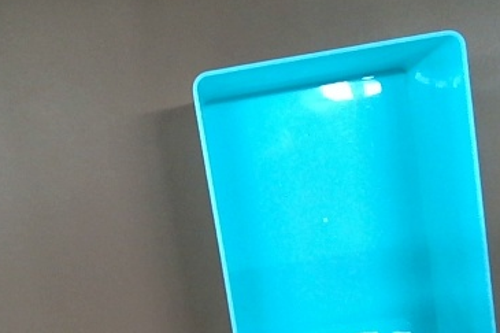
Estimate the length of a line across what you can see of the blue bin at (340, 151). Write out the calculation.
Actual size: about 25.3 cm
Edge pixels: (220, 246), (480, 203)
Apparent size = sqrt((480 - 220)^2 + (246 - 203)^2) = 264 px
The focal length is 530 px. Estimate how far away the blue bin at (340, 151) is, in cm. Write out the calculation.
Depth = focal length * actual size / apparent size = 530 * 25.3 / 264 = 50.8 cm
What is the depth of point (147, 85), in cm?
55.7
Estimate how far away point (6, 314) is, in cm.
58.2
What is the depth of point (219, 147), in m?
0.562
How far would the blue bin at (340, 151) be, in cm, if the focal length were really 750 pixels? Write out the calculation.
Depth = focal length * actual size / apparent size = 750 * 25.3 / 264 = 71.9 cm
